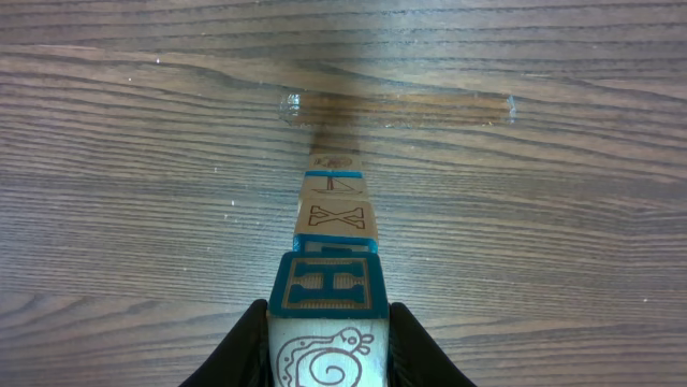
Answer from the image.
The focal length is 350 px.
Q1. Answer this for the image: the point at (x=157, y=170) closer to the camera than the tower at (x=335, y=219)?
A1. No.

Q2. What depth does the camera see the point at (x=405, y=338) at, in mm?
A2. About 73 mm from the camera.

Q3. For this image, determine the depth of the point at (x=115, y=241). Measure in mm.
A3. Its depth is about 225 mm.

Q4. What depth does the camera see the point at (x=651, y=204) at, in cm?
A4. The depth is 21.3 cm.

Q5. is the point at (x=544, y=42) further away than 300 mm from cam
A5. No.

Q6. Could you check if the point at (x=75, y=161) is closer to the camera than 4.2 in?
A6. No.

